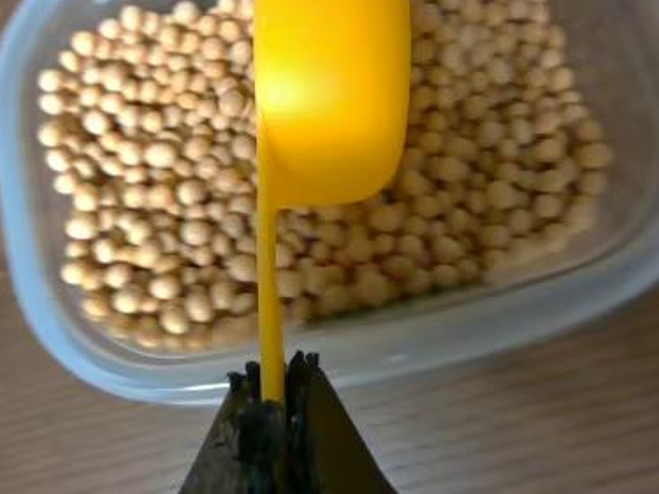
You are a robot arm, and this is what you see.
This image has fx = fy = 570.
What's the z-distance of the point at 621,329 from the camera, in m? Around 0.186 m.
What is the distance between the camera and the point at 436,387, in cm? Its depth is about 19.0 cm.
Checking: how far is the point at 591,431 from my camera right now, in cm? The point at 591,431 sits about 18.4 cm away.
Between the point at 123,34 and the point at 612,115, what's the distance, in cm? Estimated: 12.6 cm.
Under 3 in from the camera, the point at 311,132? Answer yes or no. no
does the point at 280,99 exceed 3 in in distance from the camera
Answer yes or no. yes
